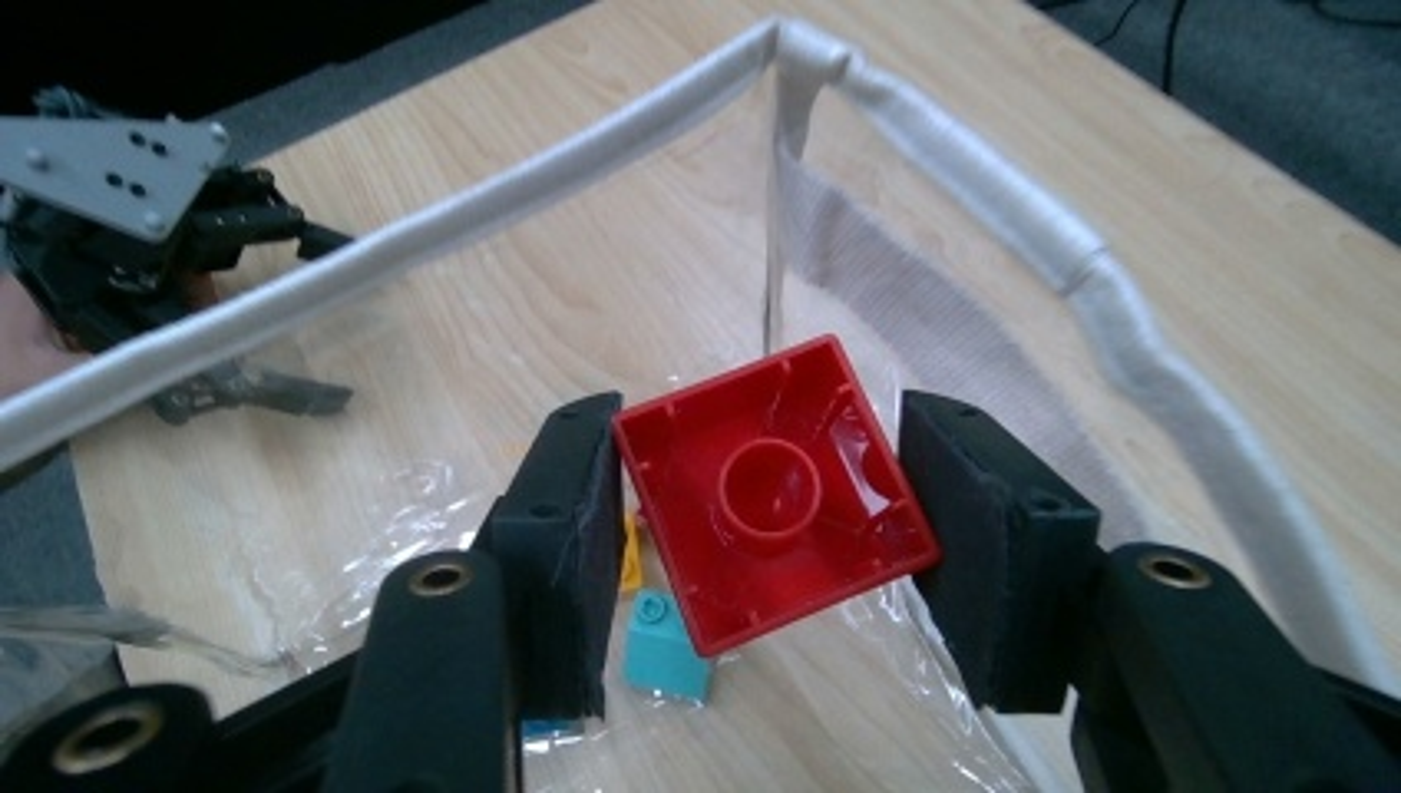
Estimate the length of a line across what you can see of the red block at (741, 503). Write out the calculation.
Actual size: about 3.3 cm
Edge pixels: (655, 538), (888, 445)
Size in the image = sqrt((888 - 655)^2 + (538 - 445)^2) = 251 px
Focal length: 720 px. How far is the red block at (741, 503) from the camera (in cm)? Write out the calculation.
Depth = focal length * actual size / size in the image = 720 * 3.3 / 251 = 9.5 cm
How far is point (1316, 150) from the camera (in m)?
1.223
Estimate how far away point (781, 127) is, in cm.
16.4
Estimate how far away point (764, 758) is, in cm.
26.8
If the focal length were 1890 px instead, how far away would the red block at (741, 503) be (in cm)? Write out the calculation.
Depth = focal length * actual size / size in the image = 1890 * 3.3 / 251 = 24.8 cm
